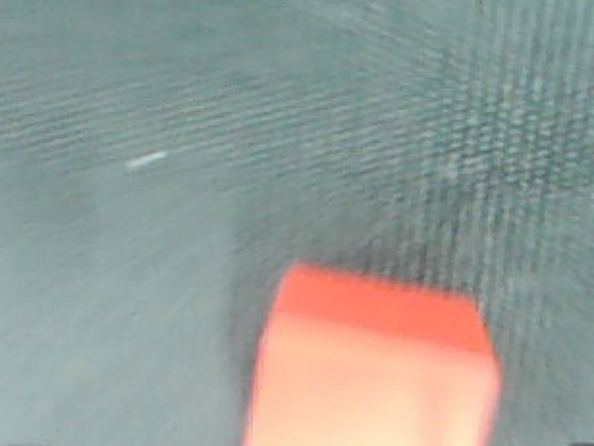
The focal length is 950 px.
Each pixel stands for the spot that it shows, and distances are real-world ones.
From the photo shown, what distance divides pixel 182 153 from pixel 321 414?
57mm

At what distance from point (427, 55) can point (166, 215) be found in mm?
55

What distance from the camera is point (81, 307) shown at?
183mm

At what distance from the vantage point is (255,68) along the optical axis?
0.169 metres

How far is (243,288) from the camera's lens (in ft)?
0.586

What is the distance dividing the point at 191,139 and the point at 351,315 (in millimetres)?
46

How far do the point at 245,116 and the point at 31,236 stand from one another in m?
0.047

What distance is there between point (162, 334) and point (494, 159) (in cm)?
7.0

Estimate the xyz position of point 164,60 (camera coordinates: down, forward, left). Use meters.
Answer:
(-0.029, 0.171, 0.023)

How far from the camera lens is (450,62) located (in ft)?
0.544

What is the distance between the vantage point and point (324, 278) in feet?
0.561

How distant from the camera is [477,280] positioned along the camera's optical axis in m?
0.174

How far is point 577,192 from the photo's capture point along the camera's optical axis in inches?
6.62

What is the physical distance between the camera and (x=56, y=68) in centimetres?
17.3

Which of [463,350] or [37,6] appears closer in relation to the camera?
[463,350]

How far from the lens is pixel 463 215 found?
0.171 meters

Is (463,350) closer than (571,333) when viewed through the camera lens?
Yes

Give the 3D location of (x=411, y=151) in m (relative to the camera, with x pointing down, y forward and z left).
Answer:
(-0.013, 0.170, -0.020)

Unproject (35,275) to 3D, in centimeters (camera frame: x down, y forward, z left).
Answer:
(1.0, 18.2, 5.0)

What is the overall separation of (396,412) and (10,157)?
8.6 cm
